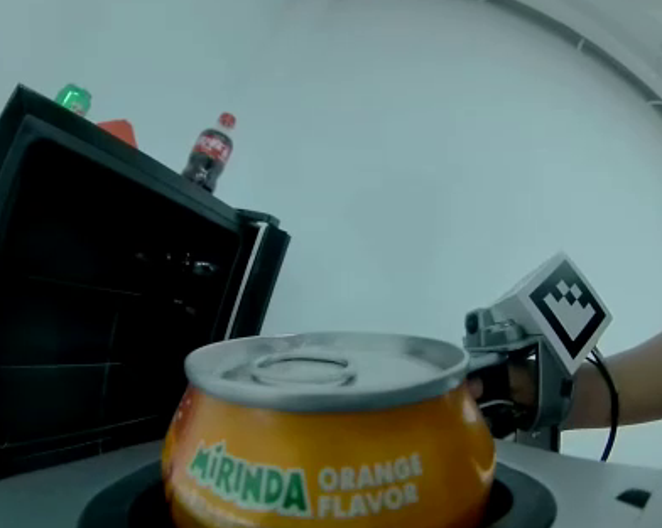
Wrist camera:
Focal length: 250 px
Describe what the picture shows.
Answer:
A large orange Mirinda can fills the foreground, with an open black appliance behind it on the left, a bottle and other items on top of that, and a person's arm with a gripper device on the right.
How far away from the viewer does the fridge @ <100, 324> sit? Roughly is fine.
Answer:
I'd say 18 inches.
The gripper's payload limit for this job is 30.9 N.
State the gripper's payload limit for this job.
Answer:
The gripper's payload limit is 30.9 N.
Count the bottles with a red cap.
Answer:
One bottle.
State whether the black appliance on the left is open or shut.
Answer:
It is open.
